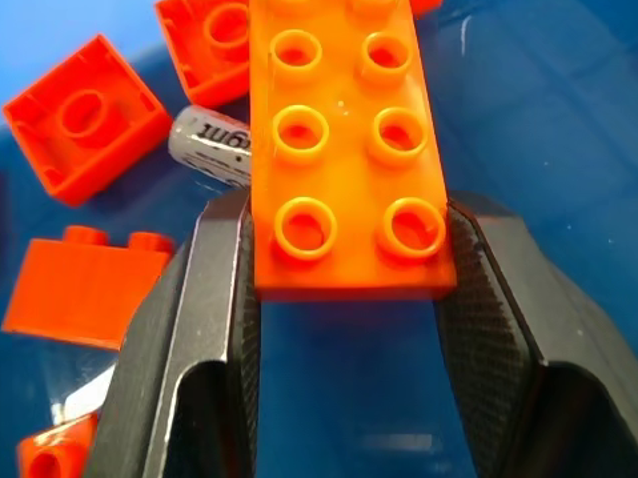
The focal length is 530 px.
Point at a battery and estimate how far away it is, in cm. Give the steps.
Pixel: (212, 141)
Endpoints: (204, 172), (226, 116)
Size in the image = sqrt((226 - 204)^2 + (172 - 116)^2) = 60 px
Physical size ≈ 1.4 cm
Distance = focal length * physical size / size in the image = 530 * 1.4 / 60 = 12.4 cm
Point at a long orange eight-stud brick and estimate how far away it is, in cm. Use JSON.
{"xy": [348, 135], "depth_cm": 8.7}
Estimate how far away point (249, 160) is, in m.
0.112
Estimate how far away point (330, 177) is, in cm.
8.4
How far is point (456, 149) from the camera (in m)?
0.115
